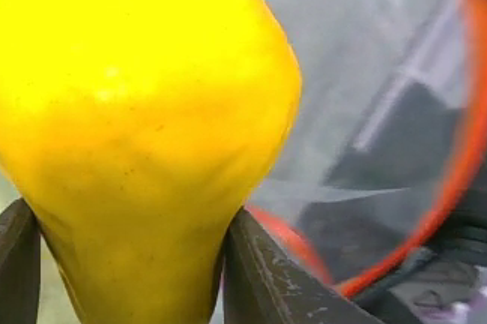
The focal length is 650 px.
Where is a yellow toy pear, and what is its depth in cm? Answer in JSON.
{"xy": [133, 78], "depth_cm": 9.9}
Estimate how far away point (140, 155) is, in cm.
10.2
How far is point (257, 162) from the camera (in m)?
0.114
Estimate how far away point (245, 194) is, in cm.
11.9
